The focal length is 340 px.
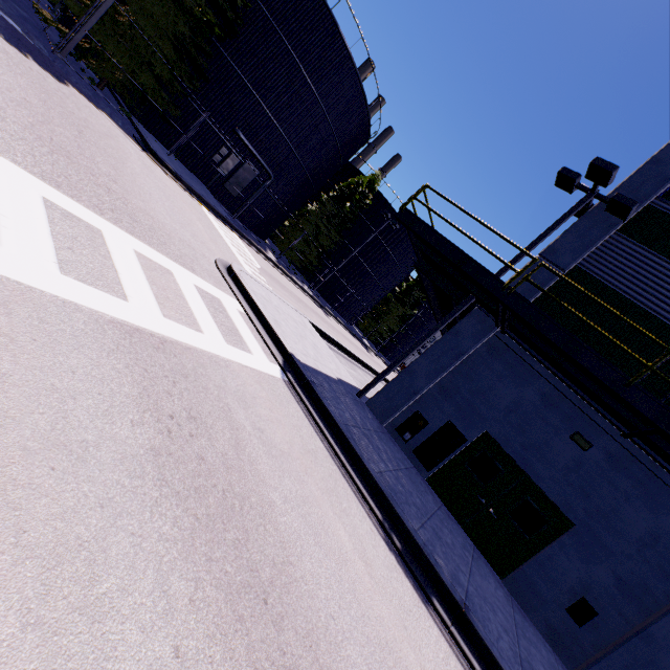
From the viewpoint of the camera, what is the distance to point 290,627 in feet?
9.43

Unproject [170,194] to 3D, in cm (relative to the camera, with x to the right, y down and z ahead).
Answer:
(-591, -505, 1201)

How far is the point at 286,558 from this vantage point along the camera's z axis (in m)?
3.44

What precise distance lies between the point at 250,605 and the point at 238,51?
80.3 feet

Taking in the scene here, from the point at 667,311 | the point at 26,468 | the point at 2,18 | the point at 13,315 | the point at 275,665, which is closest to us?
the point at 26,468

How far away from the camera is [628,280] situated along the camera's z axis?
9734 millimetres

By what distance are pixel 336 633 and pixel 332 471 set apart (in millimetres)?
2719

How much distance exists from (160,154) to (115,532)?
17491 millimetres

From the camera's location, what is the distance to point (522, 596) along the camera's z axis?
27.9ft

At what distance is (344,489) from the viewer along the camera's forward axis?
5801 mm

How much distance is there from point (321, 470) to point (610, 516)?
7899 millimetres

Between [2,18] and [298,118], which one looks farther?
[298,118]

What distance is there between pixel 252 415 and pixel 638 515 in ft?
31.7

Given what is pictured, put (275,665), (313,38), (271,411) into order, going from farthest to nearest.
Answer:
(313,38), (271,411), (275,665)

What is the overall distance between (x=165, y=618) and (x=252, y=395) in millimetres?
3514

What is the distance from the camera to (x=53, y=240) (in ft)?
13.8

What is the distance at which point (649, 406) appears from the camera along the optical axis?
21.0ft

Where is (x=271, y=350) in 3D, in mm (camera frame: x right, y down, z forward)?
(-1520, 364, 8039)

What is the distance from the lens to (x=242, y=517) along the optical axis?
3.35 meters

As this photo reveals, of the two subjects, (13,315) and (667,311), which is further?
(667,311)

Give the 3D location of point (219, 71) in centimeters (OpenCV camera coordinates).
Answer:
(-650, -1479, 1881)

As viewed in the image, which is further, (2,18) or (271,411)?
(2,18)

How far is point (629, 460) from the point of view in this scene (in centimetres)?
851
